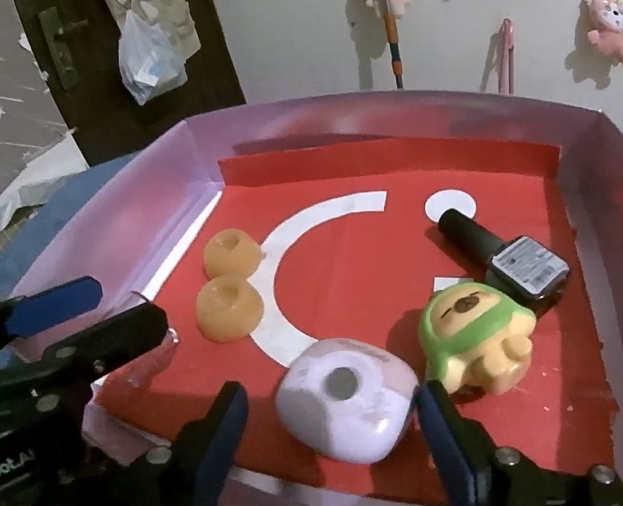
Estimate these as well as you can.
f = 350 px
Prompt: Which lies at a shorter distance from the camera: the surface at <394, 369> or the surface at <334, 54>?
Response: the surface at <394, 369>

Prompt: Given the surface at <132, 82> and the surface at <386, 398>, return the one farther from the camera.
Response: the surface at <132, 82>

Prompt: Tell me how far it is between the surface at <334, 54> and the surface at <394, 369>.
Response: 133.7 centimeters

Prompt: i need the depth for the surface at <478, 163>
Response: 21.1 centimeters

Prompt: Is the surface at <447, 161> in excess of 9 centimeters from the lens?
Response: yes

Prompt: Is the gap between the camera and the surface at <428, 466> smaller than 14 centimeters?
Response: yes

Prompt: How far is it from the surface at <132, 82> over to the surface at <447, 161>?
Response: 95.2 centimeters

